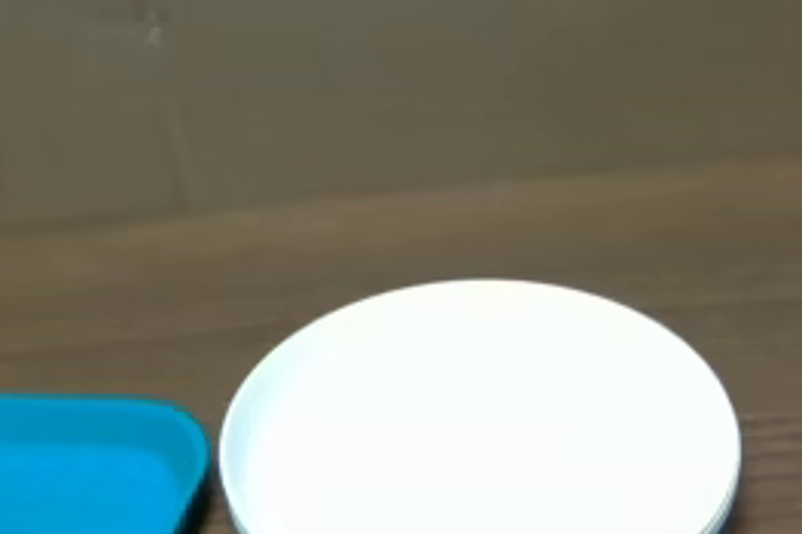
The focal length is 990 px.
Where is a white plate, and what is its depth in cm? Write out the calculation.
Position in the image: (480, 443)
Endpoints: (221, 456), (739, 456)
Size in the image = 739 - 221 = 518 px
Real size ~ 18.1 cm
Distance from the camera = focal length * real size / size in the image = 990 * 18.1 / 518 = 34.6 cm
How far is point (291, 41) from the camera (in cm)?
61.0
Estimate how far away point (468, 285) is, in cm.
44.6
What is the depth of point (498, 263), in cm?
52.6
